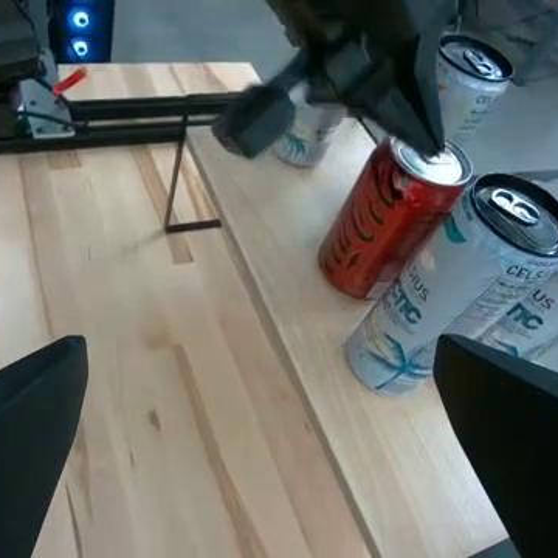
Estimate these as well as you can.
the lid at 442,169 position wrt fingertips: 12.1 centimetres to the right / 0.9 centimetres up / 21.3 centimetres forward
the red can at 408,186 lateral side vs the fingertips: right
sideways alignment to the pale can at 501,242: 11.4 centimetres to the right
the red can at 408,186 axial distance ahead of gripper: 20.7 centimetres
